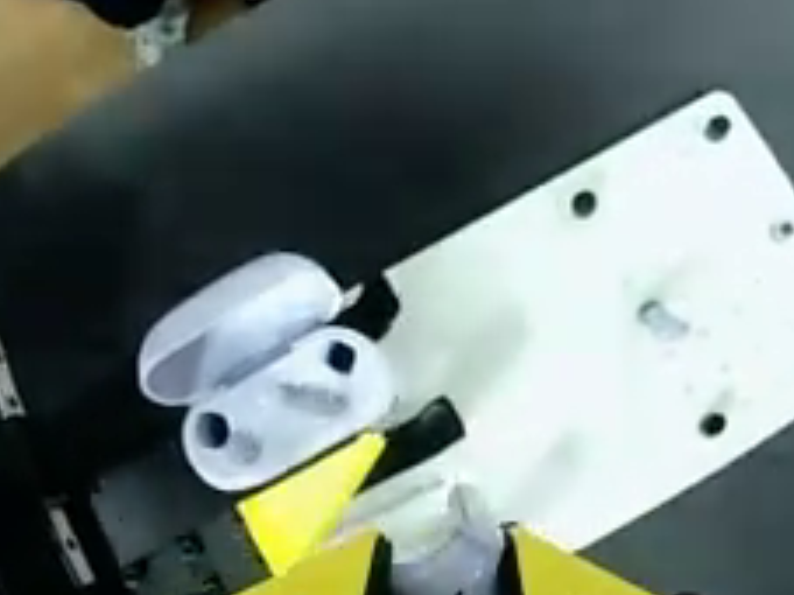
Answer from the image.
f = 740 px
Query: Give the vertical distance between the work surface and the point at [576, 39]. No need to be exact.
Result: around 0 millimeters
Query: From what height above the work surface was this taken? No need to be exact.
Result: around 352 millimeters
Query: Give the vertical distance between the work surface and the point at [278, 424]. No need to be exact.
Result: around 196 millimeters
